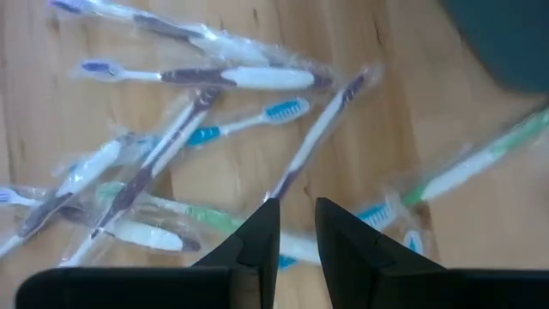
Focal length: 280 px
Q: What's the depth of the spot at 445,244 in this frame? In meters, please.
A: The camera is 0.182 meters from the spot at 445,244.
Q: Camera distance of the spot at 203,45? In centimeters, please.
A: I'd estimate 20.1 centimeters.
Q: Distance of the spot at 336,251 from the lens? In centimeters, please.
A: The spot at 336,251 sits about 8.0 centimeters away.
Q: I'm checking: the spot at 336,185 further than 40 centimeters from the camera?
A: No
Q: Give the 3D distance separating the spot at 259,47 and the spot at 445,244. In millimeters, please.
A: Best guess: 186 millimeters.
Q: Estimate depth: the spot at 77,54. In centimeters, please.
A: Roughly 21.8 centimeters from the viewpoint.
